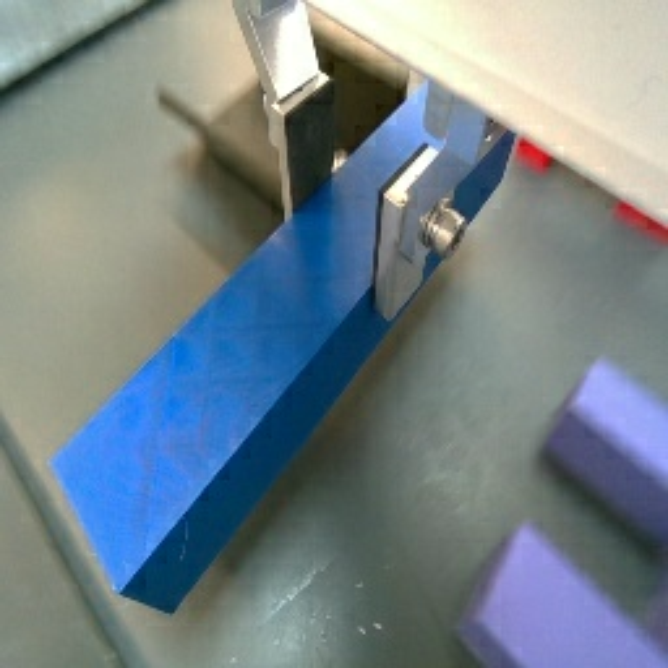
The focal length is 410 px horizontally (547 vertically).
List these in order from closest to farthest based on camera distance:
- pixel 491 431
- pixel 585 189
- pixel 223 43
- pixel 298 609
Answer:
1. pixel 298 609
2. pixel 491 431
3. pixel 585 189
4. pixel 223 43

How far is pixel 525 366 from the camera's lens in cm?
19.6

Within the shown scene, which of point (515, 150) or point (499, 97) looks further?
point (515, 150)

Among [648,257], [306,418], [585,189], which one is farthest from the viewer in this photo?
[585,189]

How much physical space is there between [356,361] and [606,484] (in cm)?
11.1

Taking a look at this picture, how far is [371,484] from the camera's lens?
17.5cm

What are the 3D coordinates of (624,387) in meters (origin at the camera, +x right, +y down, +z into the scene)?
(0.116, 0.016, 0.157)

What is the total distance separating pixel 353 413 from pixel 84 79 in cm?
29.5

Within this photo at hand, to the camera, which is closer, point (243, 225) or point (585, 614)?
point (585, 614)

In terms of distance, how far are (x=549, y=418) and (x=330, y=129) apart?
0.450ft

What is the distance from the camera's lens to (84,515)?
10.3cm

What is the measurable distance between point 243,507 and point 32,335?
0.530 feet

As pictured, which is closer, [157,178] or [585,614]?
[585,614]

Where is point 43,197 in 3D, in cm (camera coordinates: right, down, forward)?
(-18.2, -6.6, 25.8)

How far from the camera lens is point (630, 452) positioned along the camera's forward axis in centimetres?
14.7

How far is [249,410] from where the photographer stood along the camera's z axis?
0.374 feet

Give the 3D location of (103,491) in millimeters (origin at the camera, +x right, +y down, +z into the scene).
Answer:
(-58, 31, 105)

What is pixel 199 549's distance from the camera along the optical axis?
11.5 cm

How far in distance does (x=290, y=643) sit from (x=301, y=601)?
0.44 inches

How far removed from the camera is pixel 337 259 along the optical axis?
0.135 m

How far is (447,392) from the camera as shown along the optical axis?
0.629 ft

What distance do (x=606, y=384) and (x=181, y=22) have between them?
370 mm

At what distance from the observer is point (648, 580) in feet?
0.511
